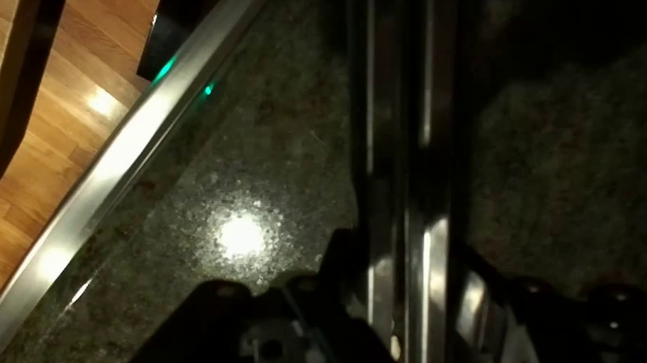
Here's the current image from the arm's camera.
Which has the lower depth value, point (x=62, y=235) or point (x=314, y=252)?
Answer:
point (x=314, y=252)
please estimate depth for point (x=103, y=45)
[metres]
Answer:
Around 1.153 m.
nearer the camera? point (x=152, y=108) or point (x=407, y=165)
Answer:
That's point (x=407, y=165).
Depth estimate for point (x=508, y=102), please. [metres]
Answer:
Point (x=508, y=102) sits about 0.217 m away.
Looking at this photo, what's the depth of point (x=434, y=111), in metres?
Answer:
The depth is 0.154 m.
How far would I have to move to get from point (x=508, y=102) to point (x=62, y=235) in a straight line, in metres?
Answer:
roughly 0.243 m
